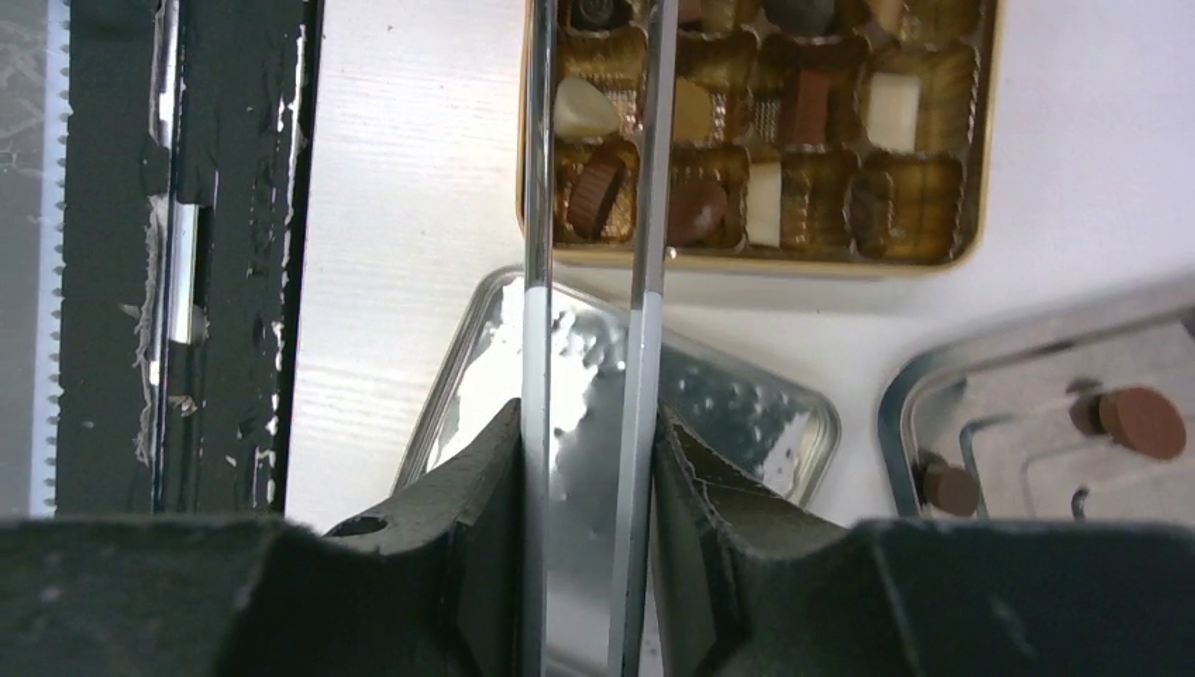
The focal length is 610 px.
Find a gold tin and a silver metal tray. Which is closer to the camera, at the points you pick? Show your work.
Gold tin: pixel (881, 210), depth ≈ 24.7 cm
Silver metal tray: pixel (981, 401), depth ≈ 29.0 cm
Depths: 24.7 < 29.0
Answer: gold tin
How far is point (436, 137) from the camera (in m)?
0.294
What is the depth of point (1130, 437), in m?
0.271
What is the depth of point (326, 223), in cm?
29.9
